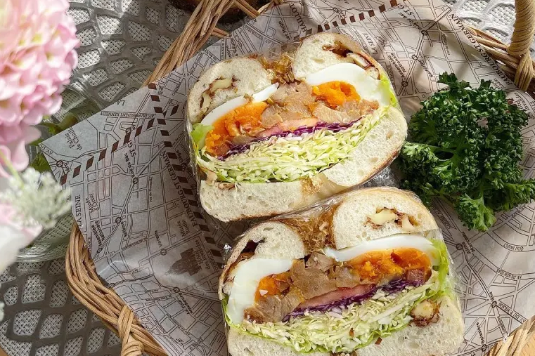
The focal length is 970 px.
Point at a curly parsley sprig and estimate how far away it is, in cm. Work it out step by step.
Pixel: (467, 152)
Endpoints: (439, 76), (493, 222)
Size in the image = sqrt((493 - 439)^2 + (222 - 76)^2) = 156 px
Real size: about 7.6 cm
Depth = focal length * real size / size in the image = 970 * 7.6 / 156 = 47.3 cm
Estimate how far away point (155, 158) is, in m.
0.50
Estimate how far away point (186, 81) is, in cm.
50.3
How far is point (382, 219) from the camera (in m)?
0.49
